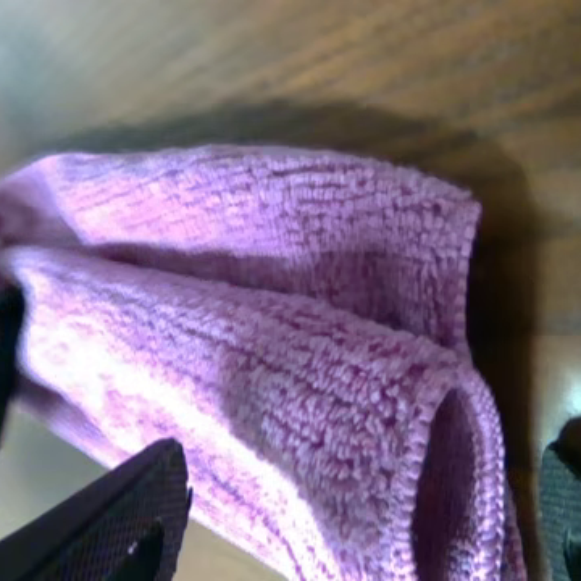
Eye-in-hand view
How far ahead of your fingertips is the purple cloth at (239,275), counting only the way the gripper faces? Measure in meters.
0.042
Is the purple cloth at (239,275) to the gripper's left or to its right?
left
